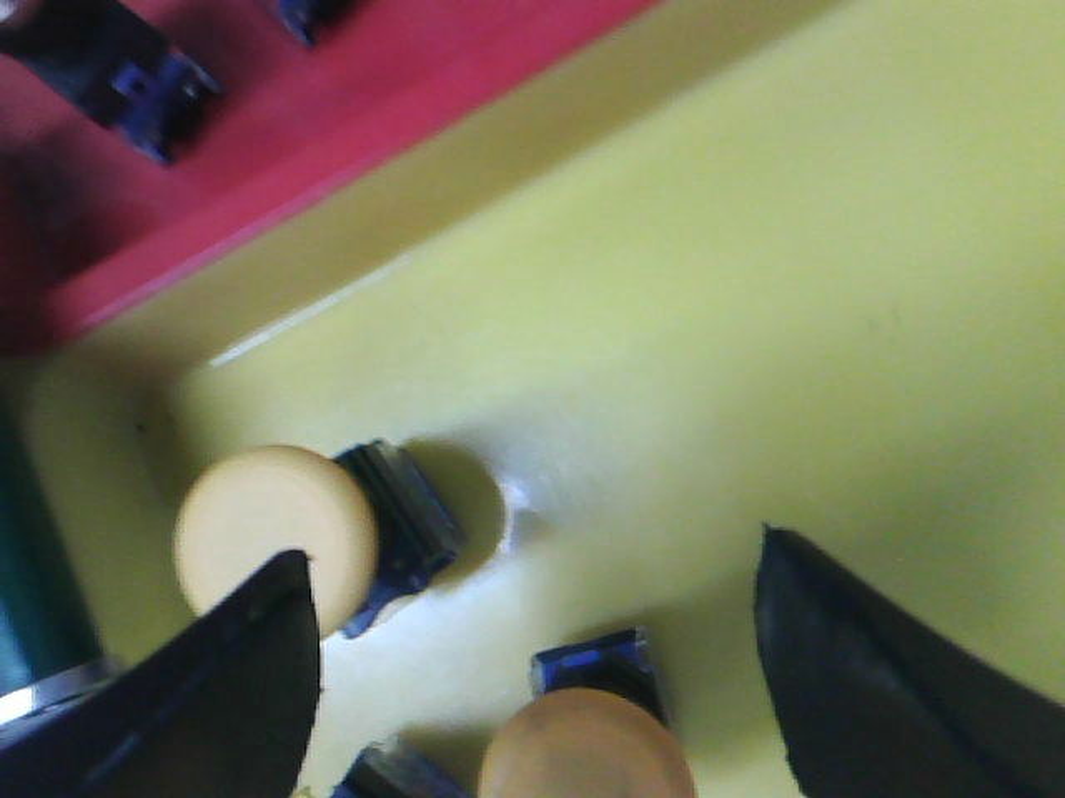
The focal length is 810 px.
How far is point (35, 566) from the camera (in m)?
0.18
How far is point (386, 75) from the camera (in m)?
0.25
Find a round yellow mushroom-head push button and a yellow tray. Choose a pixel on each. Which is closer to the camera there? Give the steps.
Round yellow mushroom-head push button: pixel (272, 499), depth ≈ 16.0 cm
Yellow tray: pixel (726, 281), depth ≈ 22.6 cm
Depths: 16.0 < 22.6
Closer: round yellow mushroom-head push button
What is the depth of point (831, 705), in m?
0.09
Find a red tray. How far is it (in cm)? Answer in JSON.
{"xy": [102, 225], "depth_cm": 25.3}
